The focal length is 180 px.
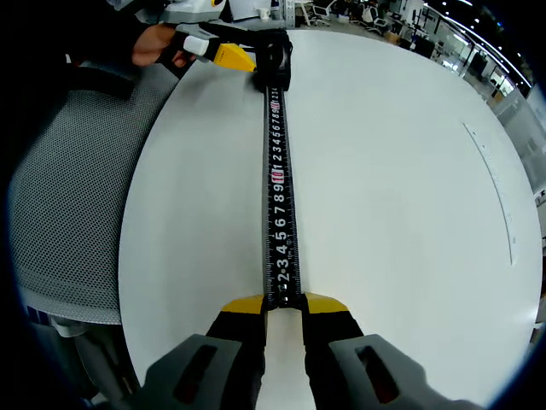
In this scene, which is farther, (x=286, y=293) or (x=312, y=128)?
(x=312, y=128)

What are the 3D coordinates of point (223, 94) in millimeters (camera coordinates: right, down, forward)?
(-83, -169, 217)

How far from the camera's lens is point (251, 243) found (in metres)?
0.142

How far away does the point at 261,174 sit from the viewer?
0.162 metres

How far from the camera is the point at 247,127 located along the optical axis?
18.5 cm

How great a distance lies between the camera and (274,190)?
0.139 meters

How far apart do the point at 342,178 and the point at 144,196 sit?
213mm

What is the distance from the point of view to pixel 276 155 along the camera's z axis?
0.508ft

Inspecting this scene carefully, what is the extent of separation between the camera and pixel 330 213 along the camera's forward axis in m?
0.146

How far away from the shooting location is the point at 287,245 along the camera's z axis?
0.408 ft

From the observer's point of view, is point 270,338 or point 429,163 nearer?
point 270,338

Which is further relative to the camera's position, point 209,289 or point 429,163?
point 429,163

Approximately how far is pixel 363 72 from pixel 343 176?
0.250 metres

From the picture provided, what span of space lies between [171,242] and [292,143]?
0.151 meters

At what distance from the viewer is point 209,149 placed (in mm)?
178

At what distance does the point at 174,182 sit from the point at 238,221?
0.290ft

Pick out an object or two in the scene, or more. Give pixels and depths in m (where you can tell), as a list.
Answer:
- blade [279, 171]: 0.149 m
- case [274, 61]: 0.165 m
- grey mesh chair seat [77, 171]

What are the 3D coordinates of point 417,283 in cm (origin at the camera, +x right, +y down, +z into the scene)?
(12.4, 6.6, 11.9)
